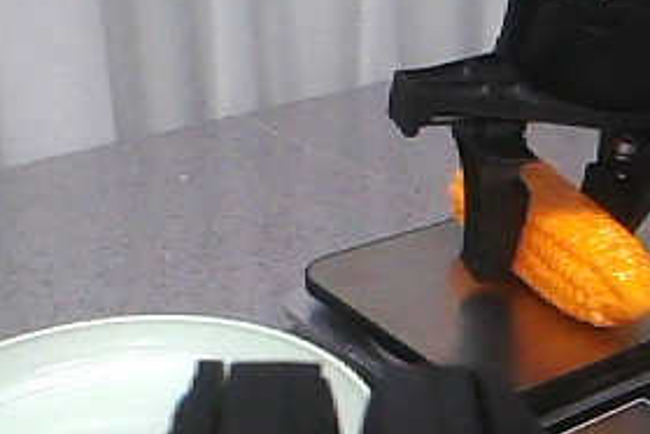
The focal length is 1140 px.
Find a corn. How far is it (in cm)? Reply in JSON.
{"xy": [576, 260], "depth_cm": 45.8}
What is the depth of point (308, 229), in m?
0.653
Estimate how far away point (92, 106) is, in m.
0.793
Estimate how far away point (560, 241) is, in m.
0.465
